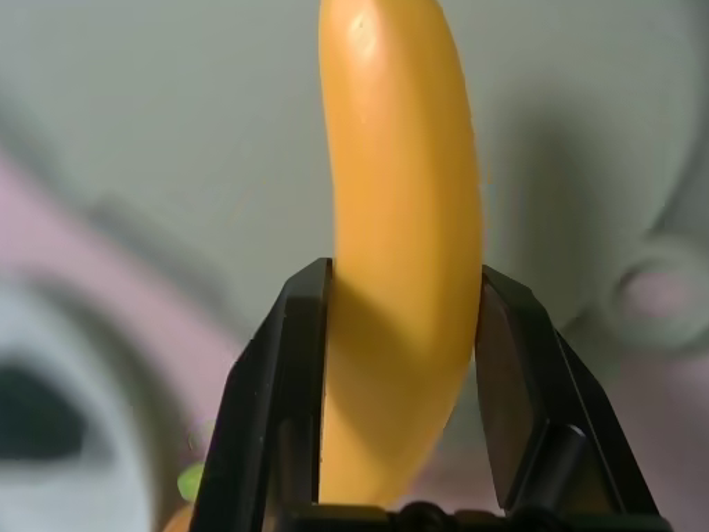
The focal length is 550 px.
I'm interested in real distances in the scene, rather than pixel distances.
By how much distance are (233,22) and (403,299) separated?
13.4 centimetres

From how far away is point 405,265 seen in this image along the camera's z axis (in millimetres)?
107

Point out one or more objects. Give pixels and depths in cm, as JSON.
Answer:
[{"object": "banana", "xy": [398, 225], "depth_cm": 10.4}]

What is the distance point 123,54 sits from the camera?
0.214m

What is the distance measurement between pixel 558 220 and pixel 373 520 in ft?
0.413

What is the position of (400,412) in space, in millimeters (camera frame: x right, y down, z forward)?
(10, 33, 123)

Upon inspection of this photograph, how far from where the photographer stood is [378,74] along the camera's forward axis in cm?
9.6

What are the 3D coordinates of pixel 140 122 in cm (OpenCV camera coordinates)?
(-8.7, -5.8, 22.0)

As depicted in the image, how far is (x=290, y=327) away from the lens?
9.9cm

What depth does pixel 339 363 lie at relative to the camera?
0.123 metres

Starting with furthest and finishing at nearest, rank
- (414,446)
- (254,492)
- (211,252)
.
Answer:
(211,252), (414,446), (254,492)

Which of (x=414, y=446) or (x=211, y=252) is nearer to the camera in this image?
(x=414, y=446)

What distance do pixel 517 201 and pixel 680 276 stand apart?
0.050 meters

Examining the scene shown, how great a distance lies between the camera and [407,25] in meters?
0.094

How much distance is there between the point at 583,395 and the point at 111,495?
10.43 inches

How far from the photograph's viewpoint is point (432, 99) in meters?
0.097

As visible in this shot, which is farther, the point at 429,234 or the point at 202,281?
the point at 202,281

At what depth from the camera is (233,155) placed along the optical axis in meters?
0.205
